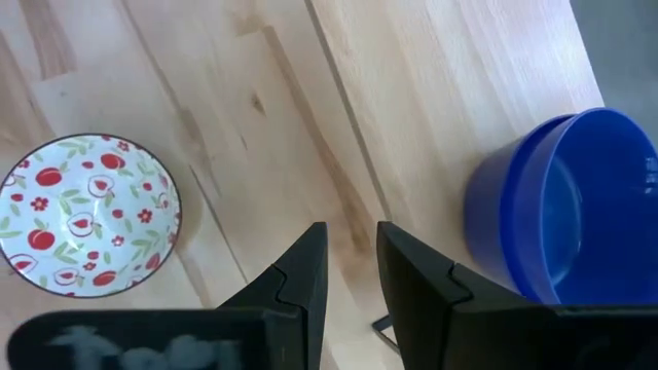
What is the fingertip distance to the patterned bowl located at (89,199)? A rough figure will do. 11 inches
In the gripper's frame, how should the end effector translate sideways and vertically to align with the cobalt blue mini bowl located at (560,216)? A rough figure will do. Right by 6 inches, then down by 2 inches
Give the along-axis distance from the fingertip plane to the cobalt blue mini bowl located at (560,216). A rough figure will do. 4 inches
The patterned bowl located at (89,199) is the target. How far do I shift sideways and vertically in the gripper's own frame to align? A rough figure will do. Left by 8 inches, then down by 2 inches
